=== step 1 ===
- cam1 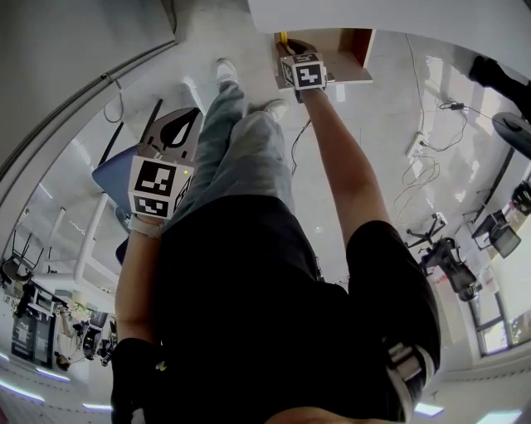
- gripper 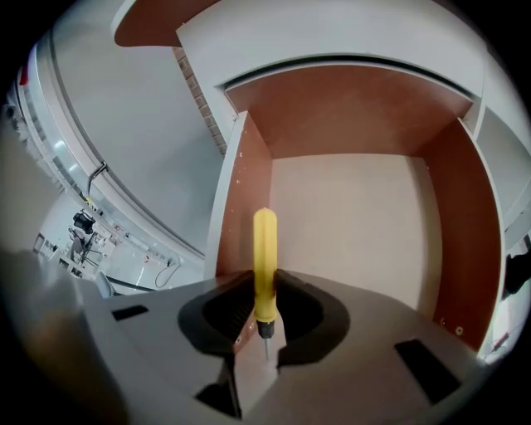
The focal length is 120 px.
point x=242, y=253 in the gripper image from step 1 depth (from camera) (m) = 0.119
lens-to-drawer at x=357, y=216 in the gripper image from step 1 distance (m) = 0.141
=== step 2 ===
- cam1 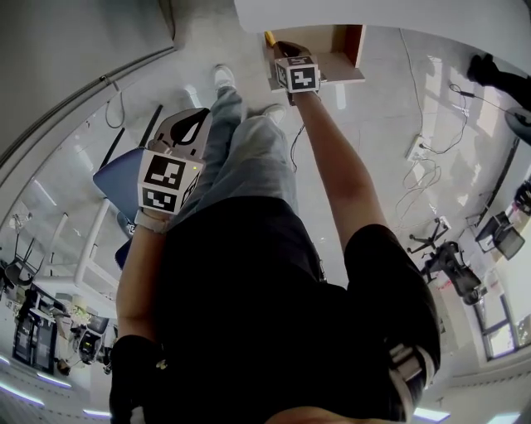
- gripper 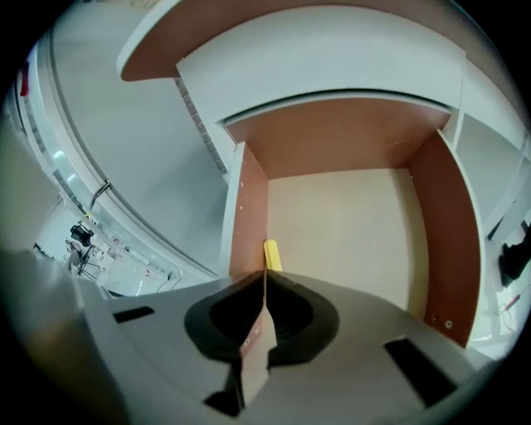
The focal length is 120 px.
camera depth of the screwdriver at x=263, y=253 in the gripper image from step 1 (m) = 0.106
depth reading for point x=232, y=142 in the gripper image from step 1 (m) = 0.114
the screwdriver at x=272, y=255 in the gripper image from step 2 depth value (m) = 0.175
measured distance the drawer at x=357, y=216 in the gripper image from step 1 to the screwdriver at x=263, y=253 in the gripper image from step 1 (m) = 0.129
